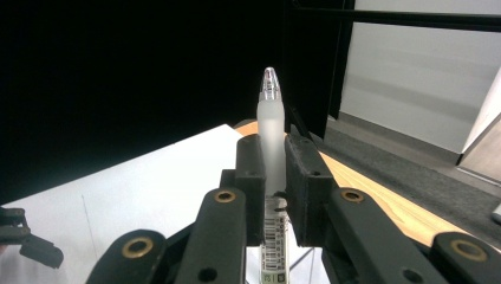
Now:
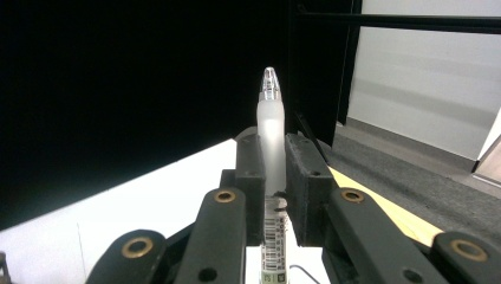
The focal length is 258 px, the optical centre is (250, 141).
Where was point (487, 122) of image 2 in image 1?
[472, 117]
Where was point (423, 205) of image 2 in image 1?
[409, 195]
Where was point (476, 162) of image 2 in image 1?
[461, 155]
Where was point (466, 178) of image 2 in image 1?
[450, 170]
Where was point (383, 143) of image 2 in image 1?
[373, 137]
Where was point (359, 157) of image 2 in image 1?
[350, 150]
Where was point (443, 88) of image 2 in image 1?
[431, 83]
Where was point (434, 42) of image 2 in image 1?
[423, 38]
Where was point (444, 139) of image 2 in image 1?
[431, 133]
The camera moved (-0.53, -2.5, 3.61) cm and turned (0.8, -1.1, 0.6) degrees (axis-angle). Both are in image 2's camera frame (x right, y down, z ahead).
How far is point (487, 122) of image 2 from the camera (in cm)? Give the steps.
In image 1: (472, 117)
Lens distortion: small
With the camera's turn undone = (472, 117) rotated by (-0.8, 1.1, -0.6) degrees = (480, 118)
Parallax in x = 480 - 487 = -7 px, too small to triangulate
Depth by eye ~ 120.2 cm
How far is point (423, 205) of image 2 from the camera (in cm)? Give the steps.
In image 1: (409, 195)
Lens distortion: small
With the camera's turn undone = (409, 195) rotated by (-0.8, 1.1, -0.6) degrees = (417, 198)
Parallax in y = 198 - 205 = -7 px, too small to triangulate
Depth by eye ~ 118.3 cm
